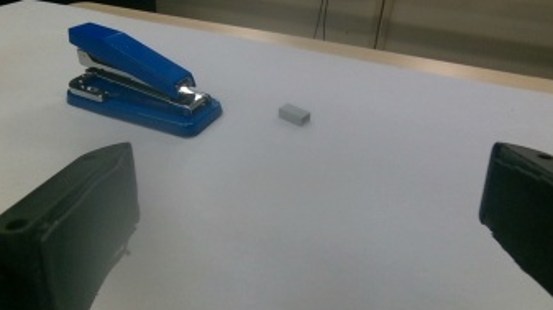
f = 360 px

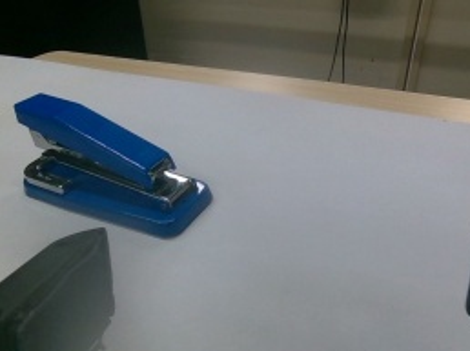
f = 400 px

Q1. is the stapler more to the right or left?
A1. left

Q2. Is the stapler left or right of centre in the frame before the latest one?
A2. left

